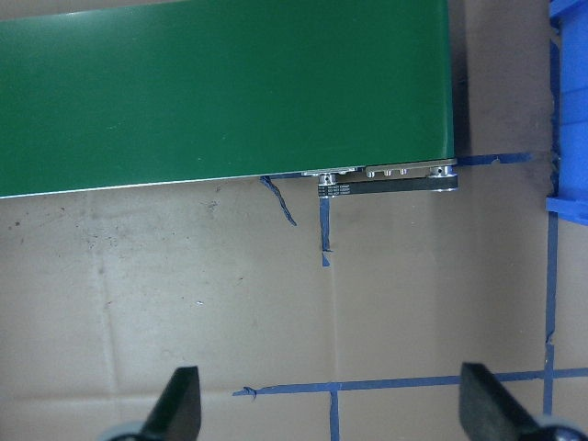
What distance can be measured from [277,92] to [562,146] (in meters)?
0.29

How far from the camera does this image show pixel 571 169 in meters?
0.41

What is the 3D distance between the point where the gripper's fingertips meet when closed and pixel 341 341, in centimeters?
31.9

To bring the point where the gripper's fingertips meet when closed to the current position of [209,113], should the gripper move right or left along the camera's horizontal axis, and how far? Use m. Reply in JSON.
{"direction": "left", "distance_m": 0.087}

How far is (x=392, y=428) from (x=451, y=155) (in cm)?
31.3

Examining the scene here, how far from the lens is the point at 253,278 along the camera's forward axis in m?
0.46

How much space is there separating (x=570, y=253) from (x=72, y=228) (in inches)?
20.82

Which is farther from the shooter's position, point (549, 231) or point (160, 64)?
point (549, 231)

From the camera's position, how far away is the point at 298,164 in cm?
37.1

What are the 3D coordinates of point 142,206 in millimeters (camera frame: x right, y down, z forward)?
(-161, -15, 451)

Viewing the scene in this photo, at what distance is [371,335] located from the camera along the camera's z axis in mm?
466

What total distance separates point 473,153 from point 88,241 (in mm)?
414

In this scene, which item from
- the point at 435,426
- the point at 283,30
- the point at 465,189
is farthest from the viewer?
the point at 435,426

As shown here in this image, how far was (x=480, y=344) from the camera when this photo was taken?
465 millimetres

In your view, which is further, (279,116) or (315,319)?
(315,319)

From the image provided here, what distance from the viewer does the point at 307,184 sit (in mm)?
445

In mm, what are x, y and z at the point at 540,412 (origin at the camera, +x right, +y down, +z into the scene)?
(274, 215, 475)

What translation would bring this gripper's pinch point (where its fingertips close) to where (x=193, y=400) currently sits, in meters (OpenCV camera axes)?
(-0.045, 0.000, -0.022)

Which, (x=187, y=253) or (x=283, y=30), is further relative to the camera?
(x=187, y=253)

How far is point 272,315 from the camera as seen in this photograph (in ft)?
1.53

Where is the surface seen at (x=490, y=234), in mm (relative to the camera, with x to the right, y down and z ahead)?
(204, 15, 449)

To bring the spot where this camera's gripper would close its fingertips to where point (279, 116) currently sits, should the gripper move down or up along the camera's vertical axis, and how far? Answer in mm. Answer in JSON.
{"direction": "up", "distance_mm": 147}

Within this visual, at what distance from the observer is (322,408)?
1.572 ft

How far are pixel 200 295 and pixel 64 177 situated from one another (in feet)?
0.59

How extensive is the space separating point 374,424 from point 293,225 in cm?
24.3

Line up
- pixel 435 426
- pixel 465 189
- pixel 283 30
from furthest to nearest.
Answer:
pixel 435 426 → pixel 465 189 → pixel 283 30

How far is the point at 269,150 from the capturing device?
370mm
